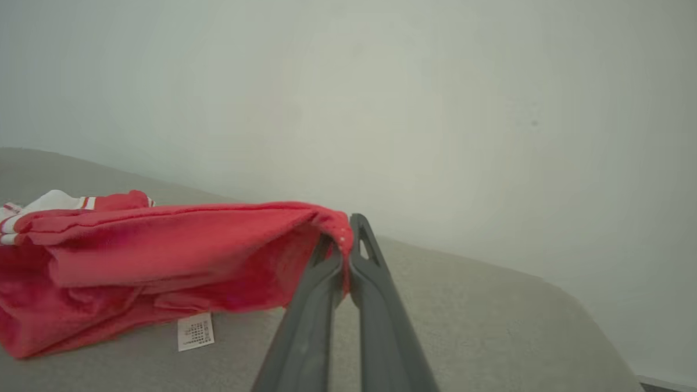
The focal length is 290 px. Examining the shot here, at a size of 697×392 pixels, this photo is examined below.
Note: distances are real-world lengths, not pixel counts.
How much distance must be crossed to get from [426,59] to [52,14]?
758 millimetres

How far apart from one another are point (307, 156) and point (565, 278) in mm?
561

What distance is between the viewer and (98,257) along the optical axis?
0.584ft

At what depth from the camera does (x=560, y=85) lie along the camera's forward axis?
0.448 metres

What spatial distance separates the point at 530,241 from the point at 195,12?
745 millimetres

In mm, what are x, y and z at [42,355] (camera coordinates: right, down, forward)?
(-224, 116, 196)

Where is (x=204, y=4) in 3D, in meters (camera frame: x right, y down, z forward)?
(-0.252, -0.336, 0.525)

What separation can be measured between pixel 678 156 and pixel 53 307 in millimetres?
802

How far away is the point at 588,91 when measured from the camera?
1.452 ft

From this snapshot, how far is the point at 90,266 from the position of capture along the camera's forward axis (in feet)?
0.580

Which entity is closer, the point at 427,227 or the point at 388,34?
the point at 388,34

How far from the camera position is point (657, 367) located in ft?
1.792

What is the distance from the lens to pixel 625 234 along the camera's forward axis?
1.602 ft

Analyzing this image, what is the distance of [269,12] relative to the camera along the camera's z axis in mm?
507

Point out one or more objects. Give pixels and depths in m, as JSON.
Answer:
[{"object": "label", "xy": [195, 331], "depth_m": 0.232}]

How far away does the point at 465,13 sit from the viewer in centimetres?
44.8

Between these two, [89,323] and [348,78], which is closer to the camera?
[89,323]

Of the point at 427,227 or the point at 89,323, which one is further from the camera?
the point at 427,227
